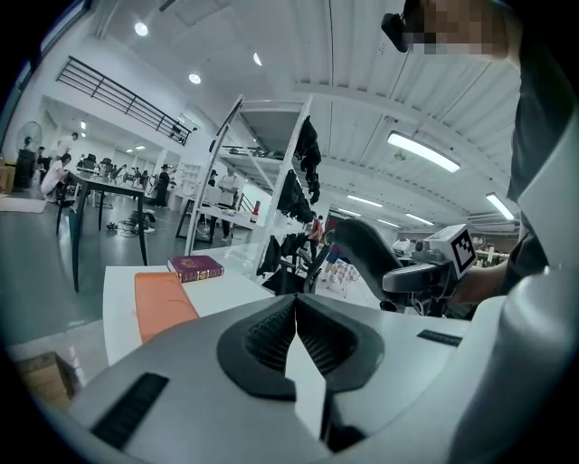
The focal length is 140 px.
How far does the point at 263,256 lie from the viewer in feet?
2.524

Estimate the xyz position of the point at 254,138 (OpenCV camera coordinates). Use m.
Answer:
(-0.371, -0.948, 1.242)

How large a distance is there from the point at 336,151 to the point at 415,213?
3.389 m

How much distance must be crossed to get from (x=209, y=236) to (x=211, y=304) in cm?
246.0

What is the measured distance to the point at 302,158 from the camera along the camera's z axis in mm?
1073

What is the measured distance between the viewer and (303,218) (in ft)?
5.500

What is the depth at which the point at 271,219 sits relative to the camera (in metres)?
0.758

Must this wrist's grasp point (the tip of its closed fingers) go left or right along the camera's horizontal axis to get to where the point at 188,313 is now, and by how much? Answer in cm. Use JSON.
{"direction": "left", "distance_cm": 24.8}

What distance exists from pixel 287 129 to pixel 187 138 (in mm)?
5770

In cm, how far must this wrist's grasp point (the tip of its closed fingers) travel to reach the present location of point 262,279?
77.1

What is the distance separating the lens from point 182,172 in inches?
156.06

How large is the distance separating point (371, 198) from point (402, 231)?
1.673m

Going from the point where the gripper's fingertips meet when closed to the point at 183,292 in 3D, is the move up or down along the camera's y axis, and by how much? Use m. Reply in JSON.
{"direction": "down", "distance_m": 0.123}

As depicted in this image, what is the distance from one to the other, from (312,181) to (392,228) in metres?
4.002

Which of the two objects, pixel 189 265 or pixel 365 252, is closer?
pixel 365 252

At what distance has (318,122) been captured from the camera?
6.531 ft

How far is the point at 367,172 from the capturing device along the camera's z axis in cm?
293.6

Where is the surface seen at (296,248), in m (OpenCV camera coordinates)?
(0.068, 0.224, 1.584)

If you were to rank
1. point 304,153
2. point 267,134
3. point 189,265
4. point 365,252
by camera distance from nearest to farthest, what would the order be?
point 365,252 → point 189,265 → point 304,153 → point 267,134

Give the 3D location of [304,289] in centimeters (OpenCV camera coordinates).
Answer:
(13.8, 59.2, 128.1)

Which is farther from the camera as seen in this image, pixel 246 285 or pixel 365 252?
pixel 246 285

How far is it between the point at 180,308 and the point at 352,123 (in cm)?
273.2

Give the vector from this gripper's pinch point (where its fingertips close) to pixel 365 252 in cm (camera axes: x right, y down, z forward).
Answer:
(9.7, -2.1, 6.7)

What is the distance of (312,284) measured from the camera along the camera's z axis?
144.7cm

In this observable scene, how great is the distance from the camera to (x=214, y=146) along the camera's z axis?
839 millimetres

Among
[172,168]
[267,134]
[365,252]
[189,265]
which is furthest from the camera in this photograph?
[172,168]

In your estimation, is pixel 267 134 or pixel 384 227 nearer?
pixel 267 134
